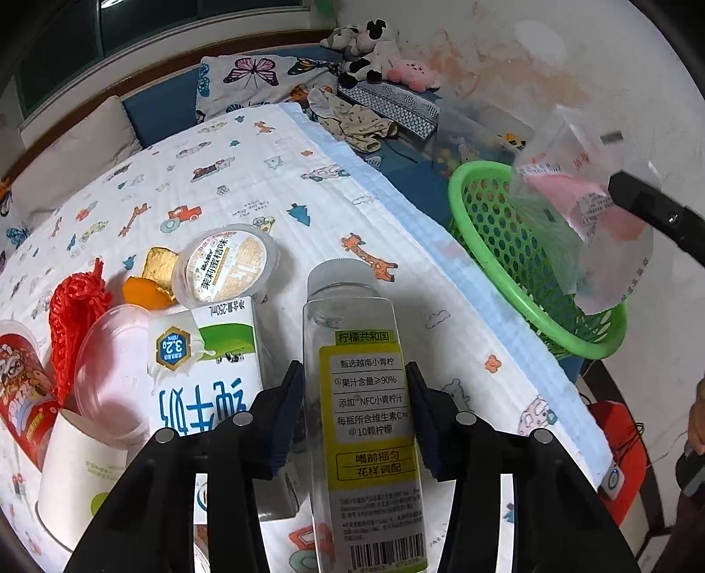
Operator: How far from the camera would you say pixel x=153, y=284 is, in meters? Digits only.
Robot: 0.14
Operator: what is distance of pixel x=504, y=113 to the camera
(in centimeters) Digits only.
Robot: 67
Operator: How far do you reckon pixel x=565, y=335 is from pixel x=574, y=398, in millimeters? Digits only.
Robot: 51
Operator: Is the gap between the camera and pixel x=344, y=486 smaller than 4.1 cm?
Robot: No
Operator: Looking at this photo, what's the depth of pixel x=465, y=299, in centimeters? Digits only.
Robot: 19
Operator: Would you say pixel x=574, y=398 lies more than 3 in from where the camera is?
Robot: Yes
